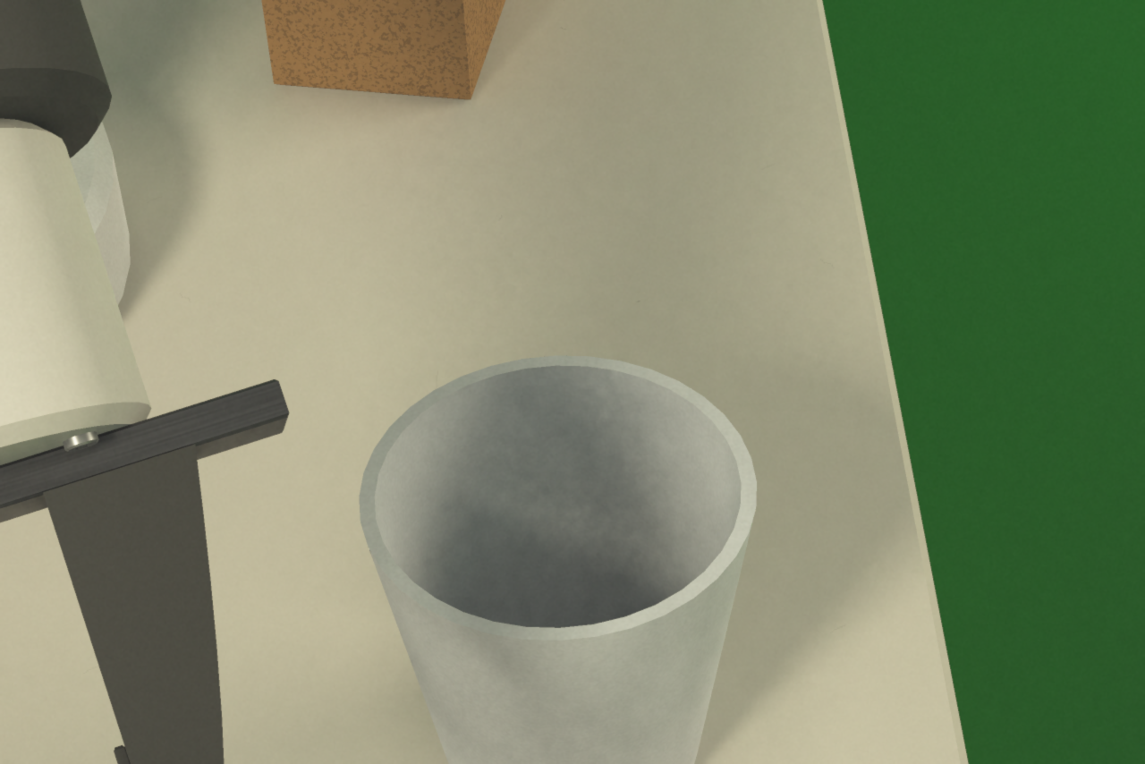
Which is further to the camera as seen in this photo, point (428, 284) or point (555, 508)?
point (428, 284)

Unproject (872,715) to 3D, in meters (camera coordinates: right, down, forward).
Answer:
(0.064, 0.071, 0.542)

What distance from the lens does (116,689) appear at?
36.4 centimetres

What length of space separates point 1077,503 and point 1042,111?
368 mm

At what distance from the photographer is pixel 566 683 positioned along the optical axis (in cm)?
47.3

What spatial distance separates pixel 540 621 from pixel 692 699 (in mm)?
60

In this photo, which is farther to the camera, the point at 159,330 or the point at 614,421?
the point at 159,330

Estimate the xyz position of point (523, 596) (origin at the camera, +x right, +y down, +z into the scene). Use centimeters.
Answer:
(-1.0, 4.6, 54.6)

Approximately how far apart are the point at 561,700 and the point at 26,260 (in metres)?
0.161

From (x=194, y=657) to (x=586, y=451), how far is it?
0.172m

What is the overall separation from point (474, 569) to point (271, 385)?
0.548 ft

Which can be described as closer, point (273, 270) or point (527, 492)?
point (527, 492)

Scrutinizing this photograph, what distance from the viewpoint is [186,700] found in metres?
0.366

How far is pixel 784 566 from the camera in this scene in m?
0.574

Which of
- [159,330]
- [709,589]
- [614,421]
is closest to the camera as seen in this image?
[709,589]

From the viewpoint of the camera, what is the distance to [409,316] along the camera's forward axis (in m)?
0.642

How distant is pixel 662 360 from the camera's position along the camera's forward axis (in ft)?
2.054

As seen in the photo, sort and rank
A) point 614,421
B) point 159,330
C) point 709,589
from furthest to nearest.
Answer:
point 159,330, point 614,421, point 709,589

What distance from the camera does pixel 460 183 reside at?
0.680 metres

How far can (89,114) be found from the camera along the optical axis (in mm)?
380

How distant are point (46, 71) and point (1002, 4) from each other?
1512 mm

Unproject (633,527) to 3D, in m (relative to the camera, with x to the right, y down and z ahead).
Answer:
(0.013, 0.030, 0.533)

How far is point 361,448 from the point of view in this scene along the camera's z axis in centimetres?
60.7
